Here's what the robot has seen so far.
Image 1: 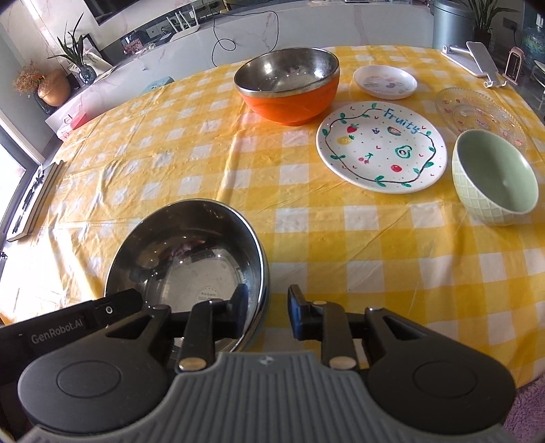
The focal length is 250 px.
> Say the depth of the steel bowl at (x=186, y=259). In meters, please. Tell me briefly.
Around 0.181 meters.
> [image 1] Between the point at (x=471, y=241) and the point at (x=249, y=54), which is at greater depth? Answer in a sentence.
My answer is the point at (x=249, y=54).
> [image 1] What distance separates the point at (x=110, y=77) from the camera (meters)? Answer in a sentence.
The point at (x=110, y=77) sits about 1.359 meters away.
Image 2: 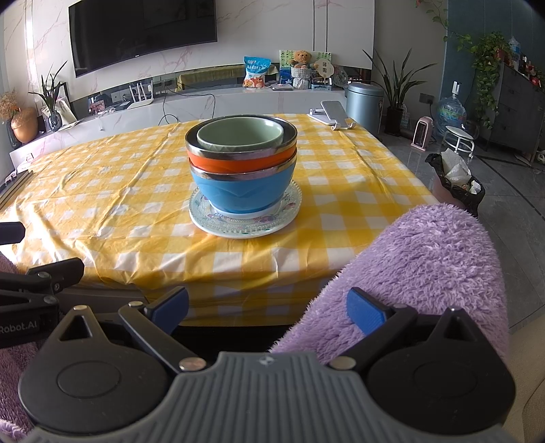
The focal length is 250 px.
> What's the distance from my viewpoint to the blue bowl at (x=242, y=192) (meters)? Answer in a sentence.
The blue bowl at (x=242, y=192) sits about 0.266 meters away.
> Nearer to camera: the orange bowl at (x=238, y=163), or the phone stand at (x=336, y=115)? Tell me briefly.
the orange bowl
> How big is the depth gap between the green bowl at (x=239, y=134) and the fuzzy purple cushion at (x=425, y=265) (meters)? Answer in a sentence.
That's about 0.168 meters.
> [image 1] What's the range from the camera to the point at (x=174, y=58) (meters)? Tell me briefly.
Approximately 1.289 meters.
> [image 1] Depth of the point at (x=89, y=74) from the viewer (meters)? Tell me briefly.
1.359 meters from the camera.
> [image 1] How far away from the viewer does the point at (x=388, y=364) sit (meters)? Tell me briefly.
Estimated at 0.053 meters.
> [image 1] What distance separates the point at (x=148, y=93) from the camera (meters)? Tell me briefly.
0.516 meters, roughly.
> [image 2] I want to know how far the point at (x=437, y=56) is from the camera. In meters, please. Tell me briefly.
About 1.527 meters.
